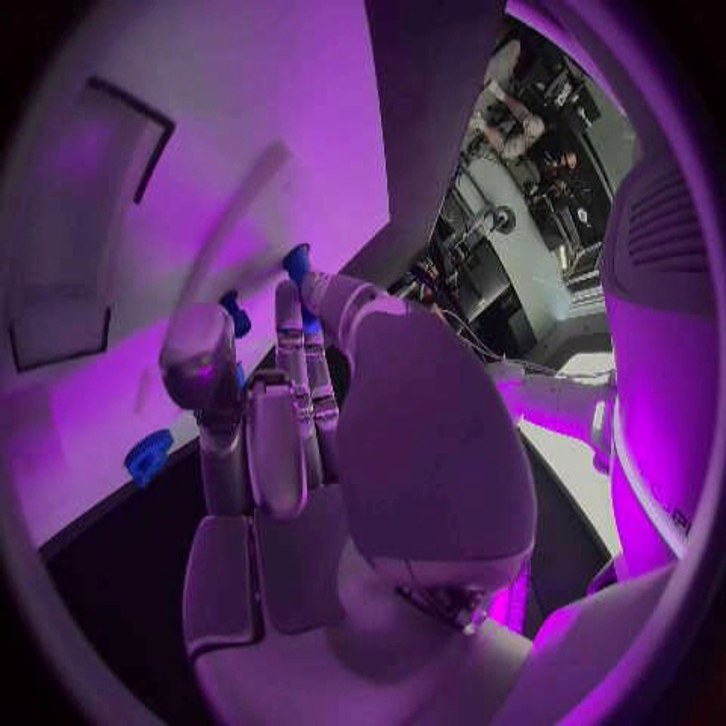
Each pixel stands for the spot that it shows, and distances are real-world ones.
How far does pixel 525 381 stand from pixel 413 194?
392 millimetres

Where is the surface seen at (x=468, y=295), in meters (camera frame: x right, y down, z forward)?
(0.762, -0.363, 1.262)

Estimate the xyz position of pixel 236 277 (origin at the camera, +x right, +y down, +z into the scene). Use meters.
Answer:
(-0.067, -0.037, 0.097)

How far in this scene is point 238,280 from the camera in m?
0.100

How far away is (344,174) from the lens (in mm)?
101

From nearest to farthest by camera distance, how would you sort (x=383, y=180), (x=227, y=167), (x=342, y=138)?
1. (x=227, y=167)
2. (x=342, y=138)
3. (x=383, y=180)

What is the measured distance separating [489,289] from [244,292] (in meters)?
1.531

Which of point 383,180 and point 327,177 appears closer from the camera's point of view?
point 327,177

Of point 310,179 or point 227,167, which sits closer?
point 227,167

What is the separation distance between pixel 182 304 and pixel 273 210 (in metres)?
0.060

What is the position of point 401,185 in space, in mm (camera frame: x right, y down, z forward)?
(41, -131, 160)

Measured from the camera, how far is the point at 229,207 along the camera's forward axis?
64mm

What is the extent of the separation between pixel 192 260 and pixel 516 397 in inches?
20.71

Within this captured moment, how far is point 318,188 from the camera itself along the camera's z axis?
0.311 feet

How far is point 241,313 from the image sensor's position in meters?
0.104

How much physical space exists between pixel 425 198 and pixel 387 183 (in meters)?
0.117

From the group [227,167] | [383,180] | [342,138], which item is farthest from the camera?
[383,180]

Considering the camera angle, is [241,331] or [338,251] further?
[338,251]

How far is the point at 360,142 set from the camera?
0.087 meters

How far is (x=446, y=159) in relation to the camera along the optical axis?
16.7 cm

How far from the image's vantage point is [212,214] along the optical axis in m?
0.060

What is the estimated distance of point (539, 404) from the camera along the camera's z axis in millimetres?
319

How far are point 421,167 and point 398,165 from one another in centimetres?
4.1
